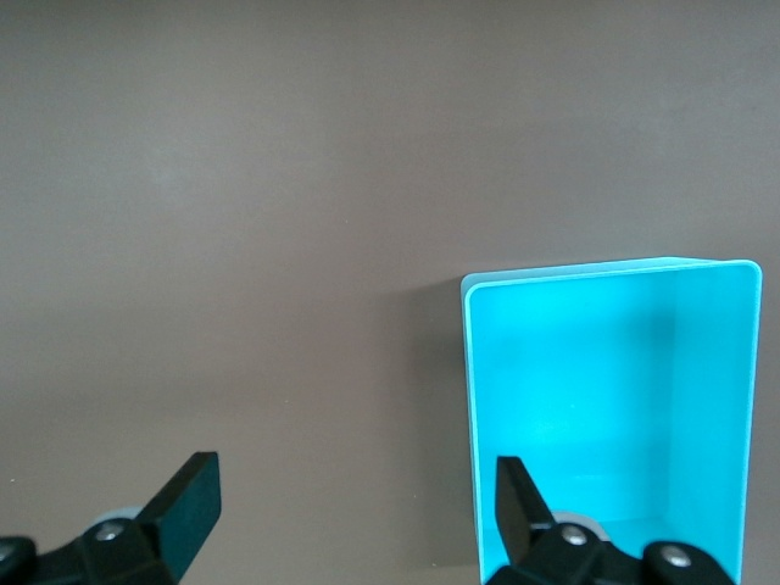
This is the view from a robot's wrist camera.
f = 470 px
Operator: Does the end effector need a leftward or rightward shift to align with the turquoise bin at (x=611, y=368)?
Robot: right
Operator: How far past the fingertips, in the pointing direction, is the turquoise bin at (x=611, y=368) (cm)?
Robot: 33.2
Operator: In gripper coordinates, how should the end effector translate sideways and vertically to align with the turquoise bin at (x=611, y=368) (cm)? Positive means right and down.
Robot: [24.8, 5.9]
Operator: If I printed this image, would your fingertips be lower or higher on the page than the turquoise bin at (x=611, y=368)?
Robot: lower
